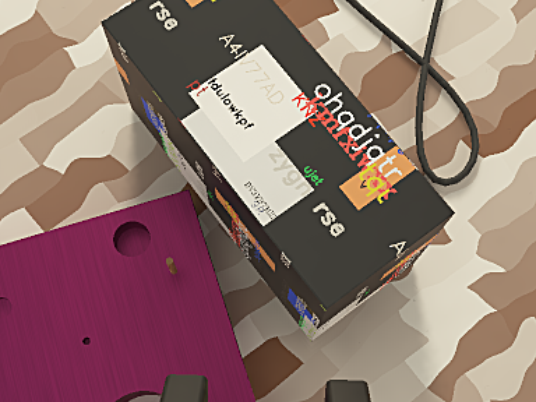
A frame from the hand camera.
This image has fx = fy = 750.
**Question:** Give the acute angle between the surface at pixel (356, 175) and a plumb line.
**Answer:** 90°

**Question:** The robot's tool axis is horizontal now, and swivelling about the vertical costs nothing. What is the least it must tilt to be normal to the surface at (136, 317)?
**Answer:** 90°

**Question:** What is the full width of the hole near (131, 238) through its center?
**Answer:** 0.024m

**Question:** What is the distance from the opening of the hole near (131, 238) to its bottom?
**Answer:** 0.014m

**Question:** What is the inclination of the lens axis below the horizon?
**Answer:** 71°

